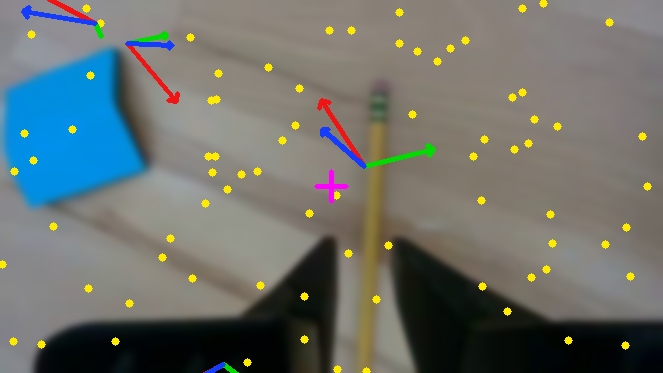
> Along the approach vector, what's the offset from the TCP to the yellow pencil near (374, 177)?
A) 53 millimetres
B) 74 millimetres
A
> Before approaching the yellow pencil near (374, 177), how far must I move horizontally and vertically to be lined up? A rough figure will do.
right by 8 millimetres, then up by 7 millimetres
